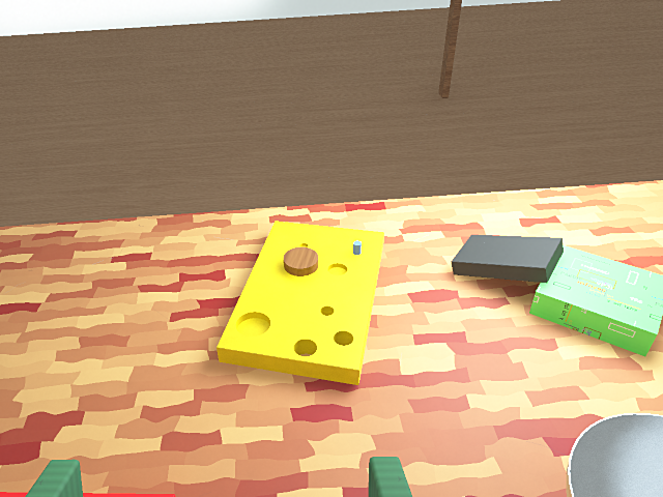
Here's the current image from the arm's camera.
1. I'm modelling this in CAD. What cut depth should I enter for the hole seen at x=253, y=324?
0.9 centimetres.
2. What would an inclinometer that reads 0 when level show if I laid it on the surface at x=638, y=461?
64°.
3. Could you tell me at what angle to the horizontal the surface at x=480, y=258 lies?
19°.
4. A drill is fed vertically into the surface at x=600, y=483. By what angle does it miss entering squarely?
59°.
